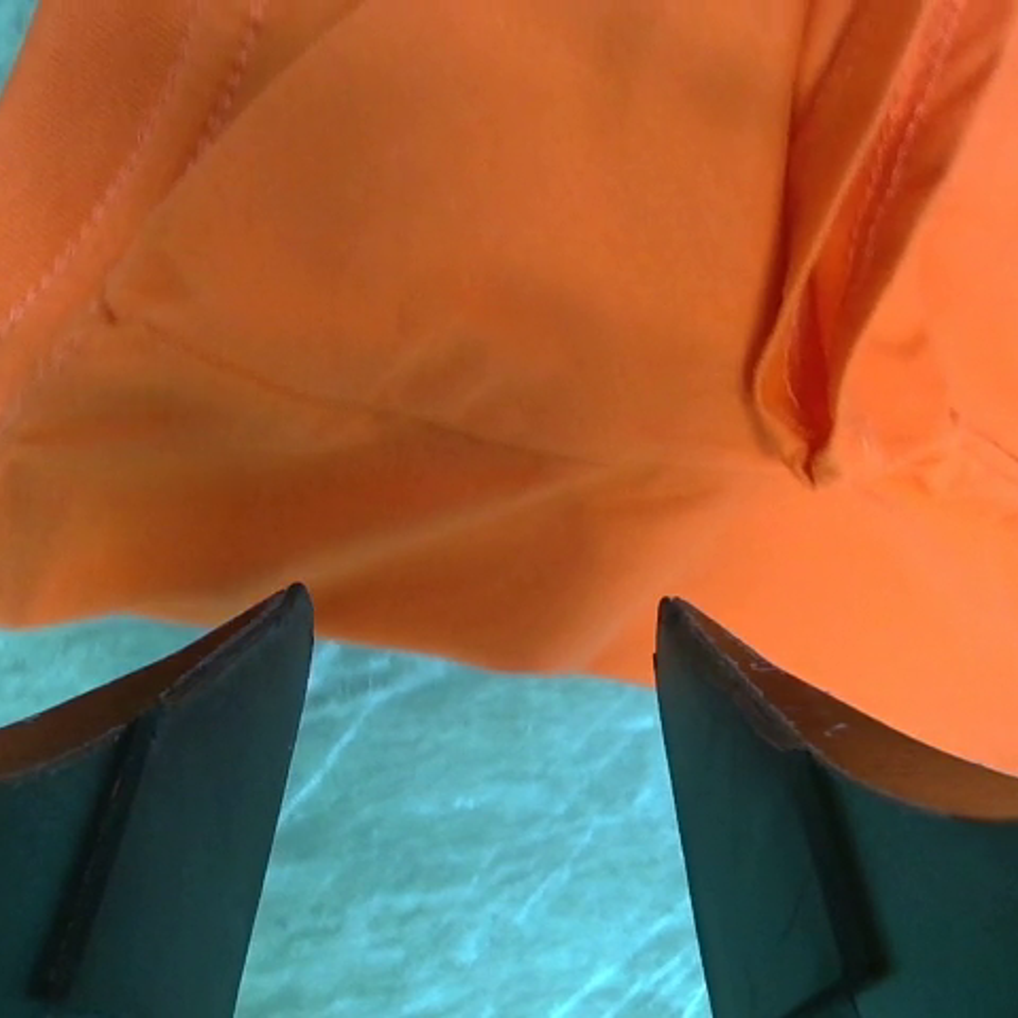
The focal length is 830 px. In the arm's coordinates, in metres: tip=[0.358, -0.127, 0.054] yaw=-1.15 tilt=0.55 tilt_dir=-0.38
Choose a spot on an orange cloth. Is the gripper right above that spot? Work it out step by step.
Orange cloth: at (505, 323)
Going straight down, the gripper lands at: (414, 511)
Gap right in the image ≈ 0.020 m
Gap up in the image ≈ 0.040 m
Image right, in the arm's axes = (cos(yaw), sin(yaw)) = (cos(-1.15), sin(-1.15)) = (0.408, -0.913)
Image up, in the arm's axes = (-sin(yaw), cos(yaw)) = (0.913, 0.408)
Move = gap right × image right + gap up × image up = 0.020 × (0.408, -0.913) + 0.040 × (0.913, 0.408) = (0.045, -0.002) m
Target = tip + move = (0.358, -0.127) + (0.045, -0.002) = (0.403, -0.129) m
Length of the move = √(0.045² + (-0.002)²) = 0.045 m
Lined up (within 0.02 m)? 0.045 ≥ 0.02, so no
